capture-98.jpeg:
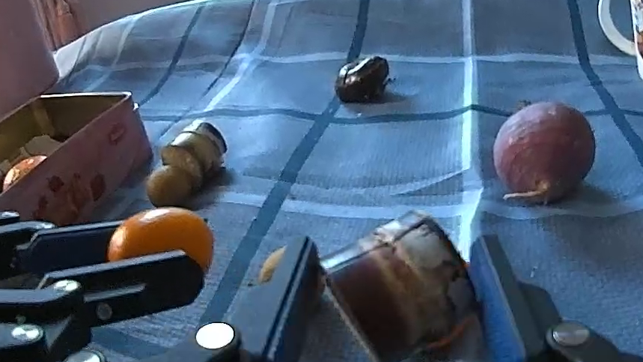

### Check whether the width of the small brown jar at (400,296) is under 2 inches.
Yep.

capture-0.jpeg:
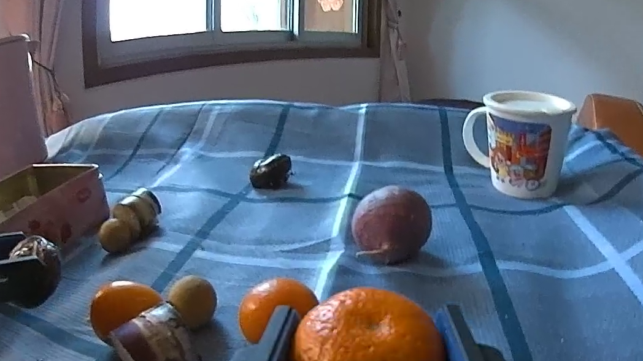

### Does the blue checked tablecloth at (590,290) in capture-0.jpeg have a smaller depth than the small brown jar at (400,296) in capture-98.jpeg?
Nope.

